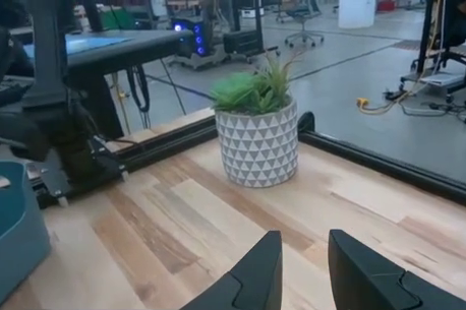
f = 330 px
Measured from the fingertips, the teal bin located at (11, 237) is 16.2 in away.
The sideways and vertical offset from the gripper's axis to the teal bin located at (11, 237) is 12.3 in left and 5.2 in down.
